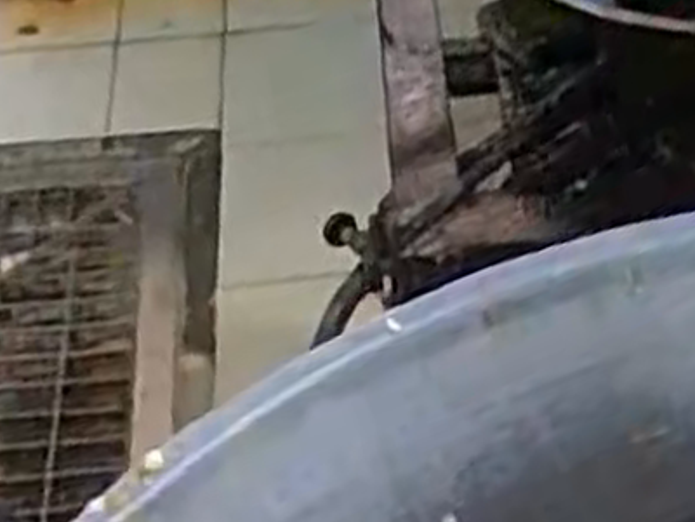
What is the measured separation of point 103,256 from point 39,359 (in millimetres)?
192

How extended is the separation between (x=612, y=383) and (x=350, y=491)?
128mm

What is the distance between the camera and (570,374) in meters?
0.57

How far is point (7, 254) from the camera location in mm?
1937

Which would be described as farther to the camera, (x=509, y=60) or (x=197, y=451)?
(x=509, y=60)

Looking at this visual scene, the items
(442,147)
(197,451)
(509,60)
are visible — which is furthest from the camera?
(509,60)

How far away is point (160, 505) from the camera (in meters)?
0.50

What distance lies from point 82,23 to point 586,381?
6.113ft

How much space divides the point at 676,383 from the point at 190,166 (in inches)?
57.40

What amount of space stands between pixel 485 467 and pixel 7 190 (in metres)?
1.57

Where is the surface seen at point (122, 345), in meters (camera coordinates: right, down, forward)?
(-0.294, 0.111, 1.755)

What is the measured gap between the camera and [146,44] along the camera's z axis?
221.9cm

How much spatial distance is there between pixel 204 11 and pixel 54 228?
0.48 metres

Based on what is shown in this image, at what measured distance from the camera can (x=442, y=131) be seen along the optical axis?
40.29 inches

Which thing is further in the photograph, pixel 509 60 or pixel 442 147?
pixel 509 60

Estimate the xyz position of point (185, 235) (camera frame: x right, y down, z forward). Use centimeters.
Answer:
(-22.8, -3.5, 188.5)

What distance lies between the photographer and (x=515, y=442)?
56.8 centimetres

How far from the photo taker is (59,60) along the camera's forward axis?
2.26m

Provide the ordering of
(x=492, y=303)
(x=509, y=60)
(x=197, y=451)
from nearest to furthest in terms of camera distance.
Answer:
(x=197, y=451) < (x=492, y=303) < (x=509, y=60)

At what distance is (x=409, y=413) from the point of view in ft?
1.79

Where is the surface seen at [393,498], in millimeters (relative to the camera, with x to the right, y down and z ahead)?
(19, 98, 547)

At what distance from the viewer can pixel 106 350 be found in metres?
1.74

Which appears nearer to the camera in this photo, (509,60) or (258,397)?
(258,397)
